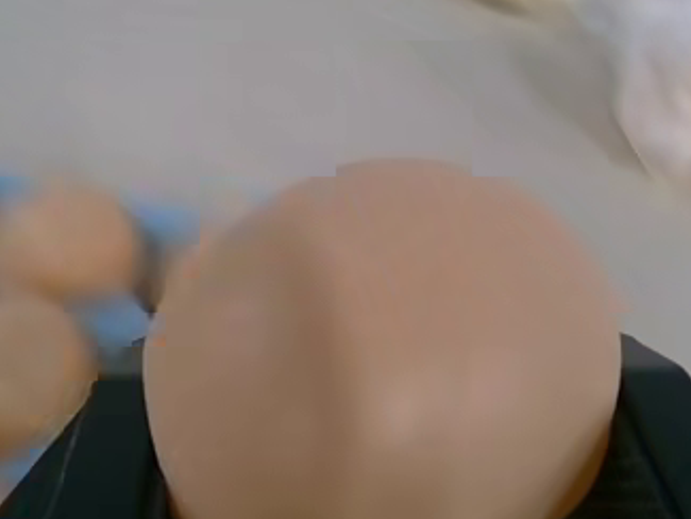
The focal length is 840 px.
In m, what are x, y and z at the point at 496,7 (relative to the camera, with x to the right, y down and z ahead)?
(0.080, -0.135, 0.453)

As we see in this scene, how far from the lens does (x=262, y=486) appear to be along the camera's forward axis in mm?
65

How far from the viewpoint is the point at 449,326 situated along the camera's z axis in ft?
0.222

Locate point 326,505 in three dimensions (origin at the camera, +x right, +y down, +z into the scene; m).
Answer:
(-0.002, 0.019, 0.064)

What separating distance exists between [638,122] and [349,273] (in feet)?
1.101

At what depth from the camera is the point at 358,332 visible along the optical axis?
6.6 cm

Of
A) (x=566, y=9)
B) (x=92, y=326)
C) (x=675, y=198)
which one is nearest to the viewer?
(x=92, y=326)

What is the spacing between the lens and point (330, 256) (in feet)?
0.231

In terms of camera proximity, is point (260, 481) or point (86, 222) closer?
point (260, 481)

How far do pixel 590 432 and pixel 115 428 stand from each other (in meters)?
0.041

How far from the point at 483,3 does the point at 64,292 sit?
324mm

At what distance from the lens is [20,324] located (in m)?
0.180

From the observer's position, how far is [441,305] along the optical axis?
2.72 inches

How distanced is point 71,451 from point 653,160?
0.329 metres

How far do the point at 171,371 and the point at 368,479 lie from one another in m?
0.020

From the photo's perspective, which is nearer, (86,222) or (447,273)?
(447,273)

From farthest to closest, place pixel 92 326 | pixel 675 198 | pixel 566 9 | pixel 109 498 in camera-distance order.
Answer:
pixel 566 9
pixel 675 198
pixel 92 326
pixel 109 498

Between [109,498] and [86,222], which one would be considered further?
[86,222]

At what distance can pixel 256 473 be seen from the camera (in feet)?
0.216

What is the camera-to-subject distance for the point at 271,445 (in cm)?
6.6

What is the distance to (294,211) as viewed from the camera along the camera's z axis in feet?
0.245

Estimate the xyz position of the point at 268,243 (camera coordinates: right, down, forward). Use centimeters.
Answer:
(-0.7, -0.1, 7.2)
